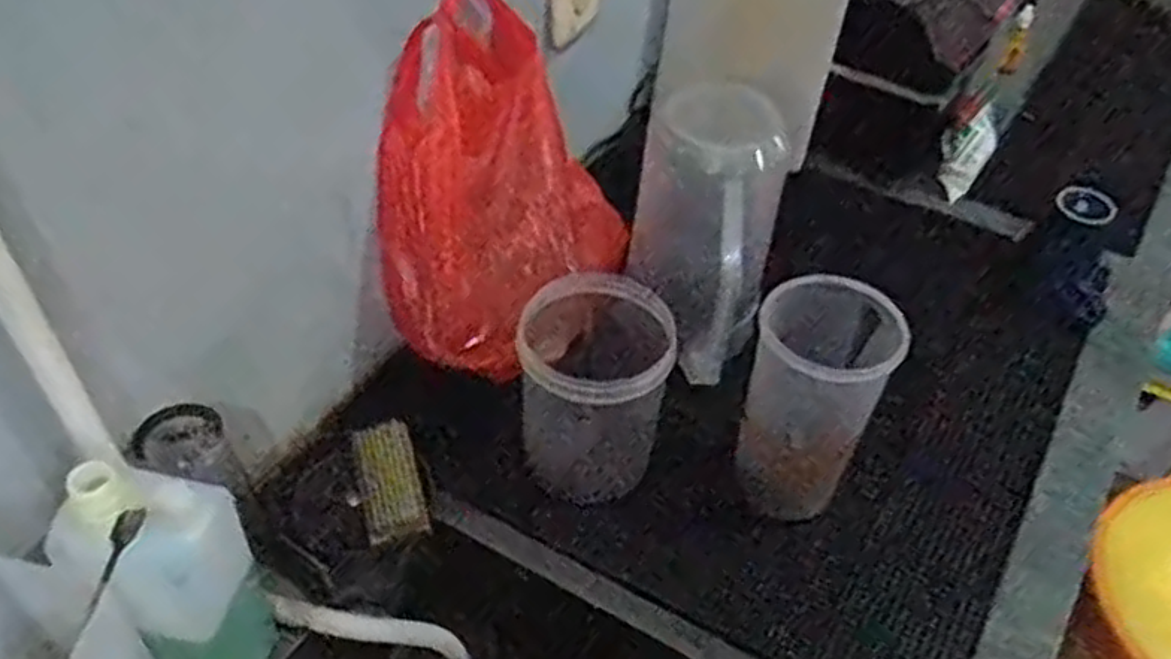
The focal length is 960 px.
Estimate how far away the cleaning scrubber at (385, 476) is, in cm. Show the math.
Opposite edges: (375, 424), (401, 542)
Actual span ≈ 9.3 cm
Span in the image = √((401 − 375)² + (542 − 424)²) = 121 px
Distance from the camera = focal length × actual span ÷ span in the image = 960 × 9.3 ÷ 121 = 73.8 cm
